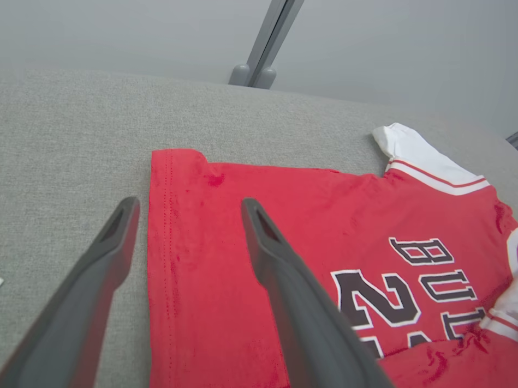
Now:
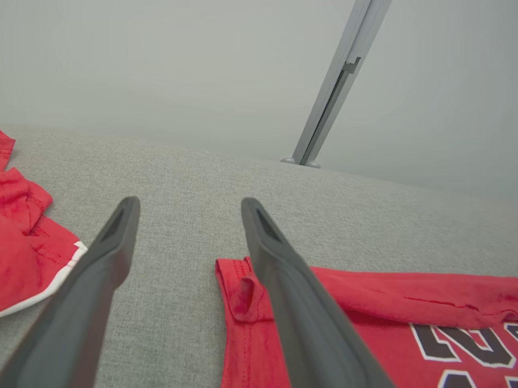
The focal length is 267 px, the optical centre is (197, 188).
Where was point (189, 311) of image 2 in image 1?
[114, 325]
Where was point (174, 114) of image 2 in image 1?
[100, 13]
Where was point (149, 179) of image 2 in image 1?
[61, 144]
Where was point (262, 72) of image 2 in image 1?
out of view
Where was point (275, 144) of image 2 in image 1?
[229, 49]
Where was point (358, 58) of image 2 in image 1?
out of view
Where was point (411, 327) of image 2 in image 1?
[337, 300]
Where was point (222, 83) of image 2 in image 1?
out of view
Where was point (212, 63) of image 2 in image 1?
out of view
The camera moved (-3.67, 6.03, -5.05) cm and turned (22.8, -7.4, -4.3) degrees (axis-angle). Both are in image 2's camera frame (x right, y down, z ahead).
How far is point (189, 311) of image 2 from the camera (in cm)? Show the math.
Same point in image 1: (114, 325)
Lens distortion: small
Without the rotation = (114, 325) rotated by (-22.8, 7.4, 4.3) degrees = (110, 485)
Disparity in y = 485 − 311 = 174 px
Pixels from centre = 485 − 188 = 297 px
Depth = (focal length × move down − pixels from centre × move ahead) / disparity = (267 × 6.03 − 297 × (-5.05)) / 174 = (1610.01 − (-1499.85)) / 174 = 3109.86 / 174 = 17.9 cm
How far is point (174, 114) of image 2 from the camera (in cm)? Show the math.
Same point in image 1: (100, 13)
Lens distortion: too large to triangulate
Depth ≈ 64.8 cm
